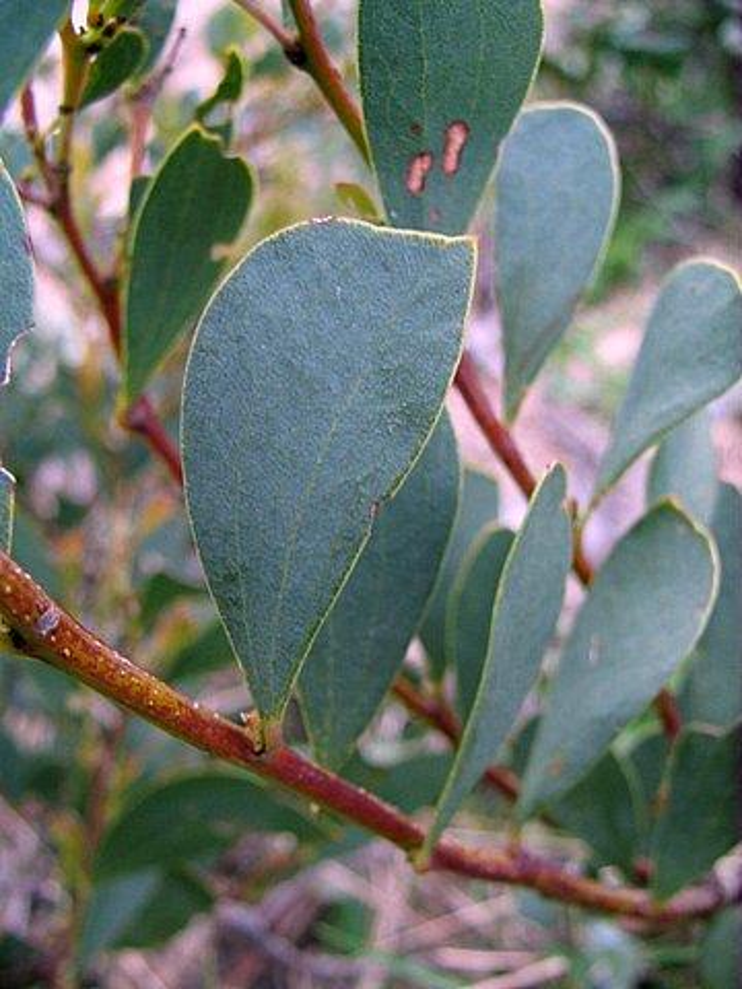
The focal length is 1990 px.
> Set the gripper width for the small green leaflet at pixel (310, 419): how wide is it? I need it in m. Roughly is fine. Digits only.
0.02
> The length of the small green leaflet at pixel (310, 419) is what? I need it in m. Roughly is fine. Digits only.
0.04
